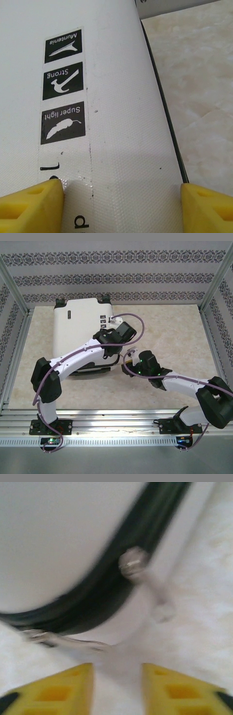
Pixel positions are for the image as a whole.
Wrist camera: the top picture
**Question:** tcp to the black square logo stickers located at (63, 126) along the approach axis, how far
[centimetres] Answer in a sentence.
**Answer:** Along the tool axis, the black square logo stickers located at (63, 126) sits beyond the tool tip by 3.4 centimetres.

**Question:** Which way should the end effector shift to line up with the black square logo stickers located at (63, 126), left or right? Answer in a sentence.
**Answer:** In the photo, the black square logo stickers located at (63, 126) is found to the left of the gripper.

